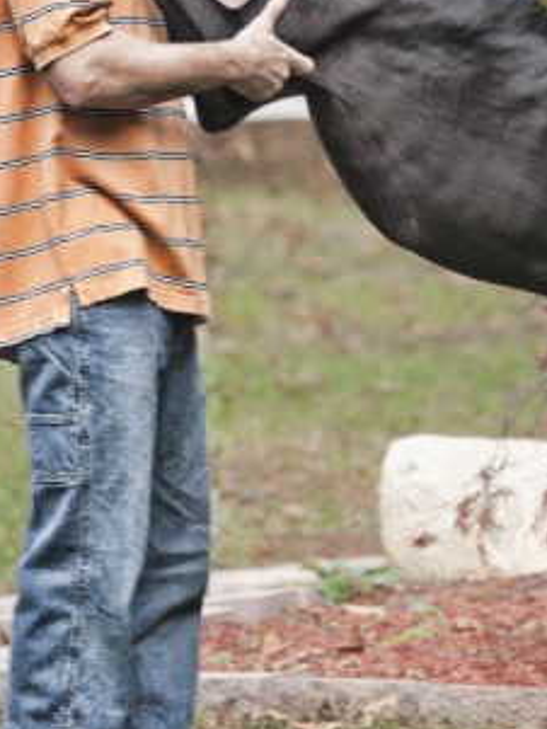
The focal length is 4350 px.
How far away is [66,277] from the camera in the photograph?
864 cm

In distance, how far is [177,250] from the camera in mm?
8867

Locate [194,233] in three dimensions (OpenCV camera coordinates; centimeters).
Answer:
(-16, -27, 901)

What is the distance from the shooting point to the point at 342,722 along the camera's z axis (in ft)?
39.2

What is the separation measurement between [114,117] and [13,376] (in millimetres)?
16737

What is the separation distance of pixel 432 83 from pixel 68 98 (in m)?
0.71

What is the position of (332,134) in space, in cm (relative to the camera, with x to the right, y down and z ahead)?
(12, -46, 864)

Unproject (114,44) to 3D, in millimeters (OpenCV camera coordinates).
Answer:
(-305, -614, 8346)

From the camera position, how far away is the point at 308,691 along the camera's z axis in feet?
39.9

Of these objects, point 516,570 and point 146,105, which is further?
point 516,570

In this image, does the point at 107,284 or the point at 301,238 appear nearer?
the point at 107,284

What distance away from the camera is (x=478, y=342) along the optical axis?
26.1m

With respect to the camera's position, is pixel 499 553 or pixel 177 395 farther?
pixel 499 553

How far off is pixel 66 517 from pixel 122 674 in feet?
1.31

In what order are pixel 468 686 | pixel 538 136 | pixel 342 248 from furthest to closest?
pixel 342 248 → pixel 468 686 → pixel 538 136

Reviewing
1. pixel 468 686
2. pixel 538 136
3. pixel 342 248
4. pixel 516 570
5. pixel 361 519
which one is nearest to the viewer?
pixel 538 136

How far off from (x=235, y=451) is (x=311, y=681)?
908 centimetres

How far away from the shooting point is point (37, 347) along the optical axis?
28.5 ft

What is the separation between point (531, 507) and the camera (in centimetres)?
1499

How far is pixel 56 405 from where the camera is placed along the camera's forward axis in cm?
869

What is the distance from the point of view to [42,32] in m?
8.32

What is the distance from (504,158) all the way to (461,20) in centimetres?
29

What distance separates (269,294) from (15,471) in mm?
7952
